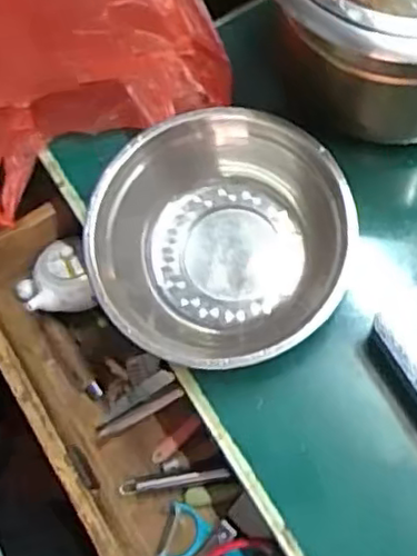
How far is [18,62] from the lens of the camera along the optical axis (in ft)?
2.256

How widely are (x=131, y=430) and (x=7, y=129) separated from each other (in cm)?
34.9

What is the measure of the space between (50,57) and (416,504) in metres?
0.526

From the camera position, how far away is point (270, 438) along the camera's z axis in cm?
68.7

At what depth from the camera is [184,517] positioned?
2.620 feet

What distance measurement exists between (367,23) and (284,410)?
1.213 feet

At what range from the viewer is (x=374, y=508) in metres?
0.645

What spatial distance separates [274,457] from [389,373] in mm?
150

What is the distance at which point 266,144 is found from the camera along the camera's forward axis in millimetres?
638

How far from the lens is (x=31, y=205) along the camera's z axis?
0.789m

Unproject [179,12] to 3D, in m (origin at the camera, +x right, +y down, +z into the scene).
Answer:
(-0.027, -0.272, 0.721)

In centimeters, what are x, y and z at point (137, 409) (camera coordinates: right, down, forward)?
(-7.6, 14.8, 81.7)

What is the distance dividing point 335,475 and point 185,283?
0.767ft

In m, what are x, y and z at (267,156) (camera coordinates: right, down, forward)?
(0.057, -0.113, 0.645)

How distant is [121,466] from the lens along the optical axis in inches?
31.56

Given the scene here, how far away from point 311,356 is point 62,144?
1.077 ft

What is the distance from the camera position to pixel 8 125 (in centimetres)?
71.4

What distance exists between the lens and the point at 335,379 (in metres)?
0.651
